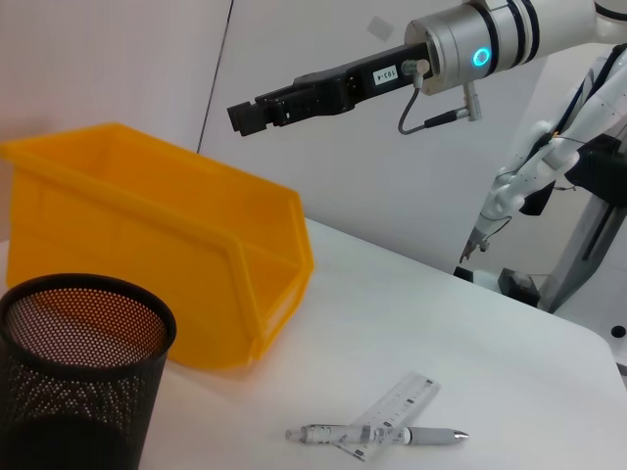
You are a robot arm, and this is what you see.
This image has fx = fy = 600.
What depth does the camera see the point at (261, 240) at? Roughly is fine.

It's roughly 53cm from the lens.

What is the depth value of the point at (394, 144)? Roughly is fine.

The camera is 80cm from the point at (394, 144).

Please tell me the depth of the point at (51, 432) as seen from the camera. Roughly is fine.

About 27cm from the camera.

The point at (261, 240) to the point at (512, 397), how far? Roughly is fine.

Roughly 27cm in a straight line.

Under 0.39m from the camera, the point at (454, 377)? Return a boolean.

False

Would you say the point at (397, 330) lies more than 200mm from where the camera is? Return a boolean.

True

